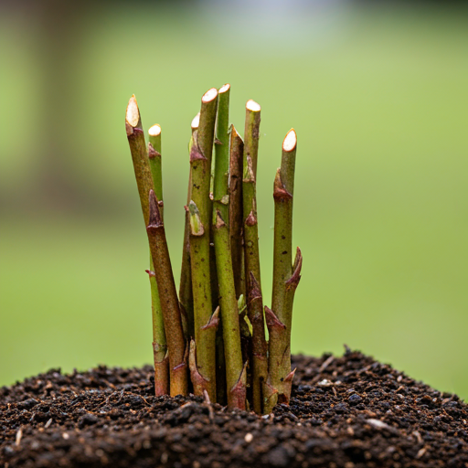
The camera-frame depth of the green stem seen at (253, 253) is 38 centimeters.
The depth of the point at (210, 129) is 36 centimeters.
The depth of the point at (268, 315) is 37 centimeters.
